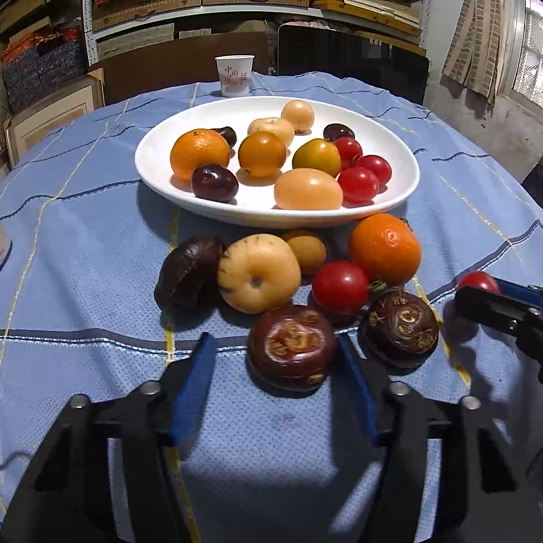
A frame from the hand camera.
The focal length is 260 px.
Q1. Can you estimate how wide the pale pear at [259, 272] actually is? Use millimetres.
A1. 38

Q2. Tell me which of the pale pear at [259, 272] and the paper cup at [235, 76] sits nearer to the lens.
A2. pale pear

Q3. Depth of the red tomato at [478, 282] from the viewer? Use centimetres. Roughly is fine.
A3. 11

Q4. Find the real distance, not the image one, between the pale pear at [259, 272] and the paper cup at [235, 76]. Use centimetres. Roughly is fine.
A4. 44

